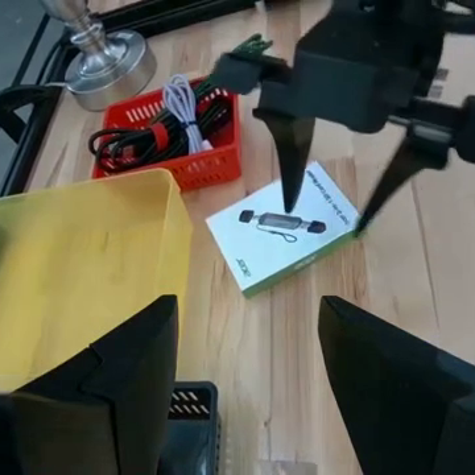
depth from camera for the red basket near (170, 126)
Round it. 44 cm
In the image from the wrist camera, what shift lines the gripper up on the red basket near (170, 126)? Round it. left 5 cm; up 2 cm
